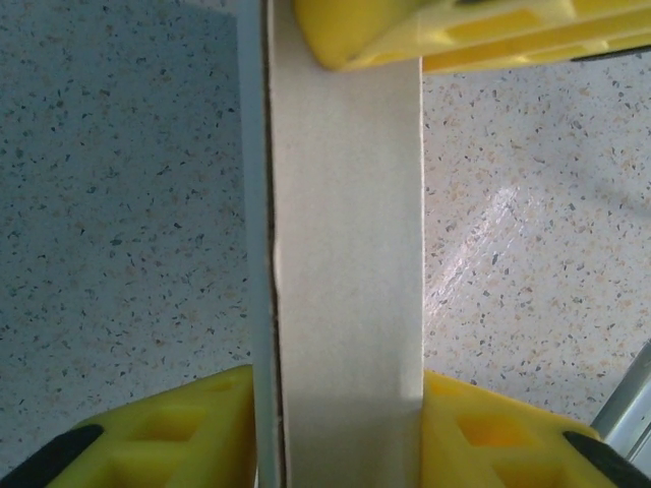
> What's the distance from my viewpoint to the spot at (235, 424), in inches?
about 2.7 inches
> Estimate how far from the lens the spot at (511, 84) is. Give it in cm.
about 19.4 centimeters
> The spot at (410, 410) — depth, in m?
about 0.074 meters
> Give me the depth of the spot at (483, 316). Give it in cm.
about 20.2 centimeters
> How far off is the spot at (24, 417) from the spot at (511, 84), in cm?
about 28.5 centimeters
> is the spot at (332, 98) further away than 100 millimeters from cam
no
